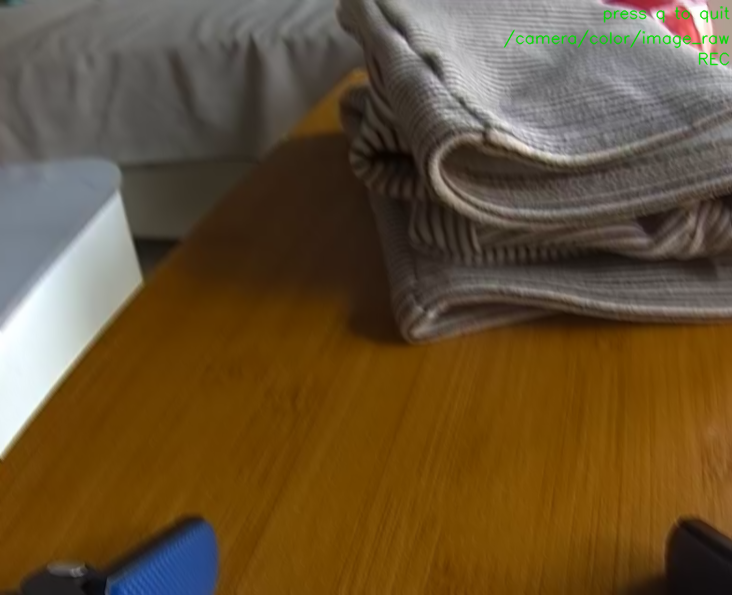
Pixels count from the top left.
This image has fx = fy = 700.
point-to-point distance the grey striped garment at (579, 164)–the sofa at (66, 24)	1193 millimeters.
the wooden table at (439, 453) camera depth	172 millimeters.
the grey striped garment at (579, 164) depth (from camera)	182 millimeters.
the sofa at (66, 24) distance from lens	1106 millimeters.
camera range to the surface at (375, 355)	205 millimeters.
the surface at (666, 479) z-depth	159 millimeters.
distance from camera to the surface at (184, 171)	1079 millimeters.
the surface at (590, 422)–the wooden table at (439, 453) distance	42 millimeters.
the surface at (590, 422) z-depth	178 millimeters.
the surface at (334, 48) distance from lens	913 millimeters.
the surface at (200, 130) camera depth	1020 millimeters.
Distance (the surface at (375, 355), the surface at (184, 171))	948 millimeters.
